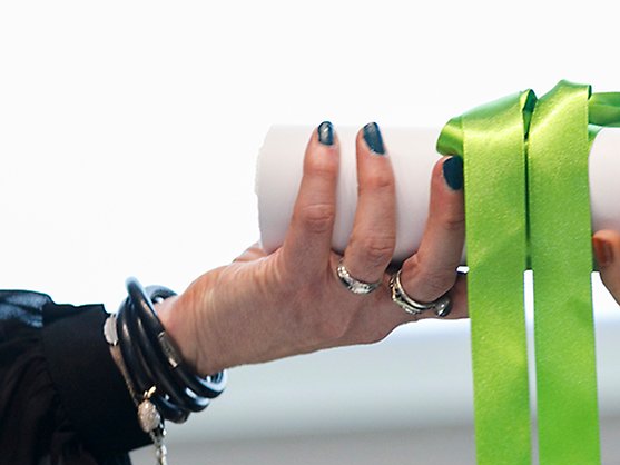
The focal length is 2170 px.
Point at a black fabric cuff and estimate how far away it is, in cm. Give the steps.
Position in the image: (89, 379)
Endpoints: (58, 305), (119, 453)
Apparent size = √((119 - 58)² + (453 - 305)²) = 160 px
Physical size ≈ 7.8 cm
Depth = focal length · physical size / apparent size = 2170 · 7.8 / 160 = 105.8 cm
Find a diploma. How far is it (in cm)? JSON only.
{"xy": [603, 175], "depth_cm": 97.7}
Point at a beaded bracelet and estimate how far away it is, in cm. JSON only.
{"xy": [159, 385], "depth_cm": 106.6}
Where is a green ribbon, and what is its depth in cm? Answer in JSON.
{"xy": [570, 455], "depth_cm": 97.5}
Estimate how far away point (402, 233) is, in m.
0.999
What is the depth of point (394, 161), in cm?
99.2
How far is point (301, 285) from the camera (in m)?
1.034
